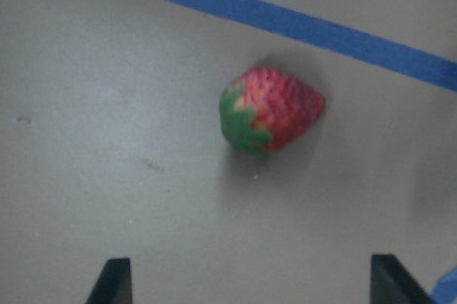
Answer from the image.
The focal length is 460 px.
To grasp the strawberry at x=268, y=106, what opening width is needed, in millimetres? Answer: 33 mm
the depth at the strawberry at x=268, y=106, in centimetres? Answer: 15.3 cm
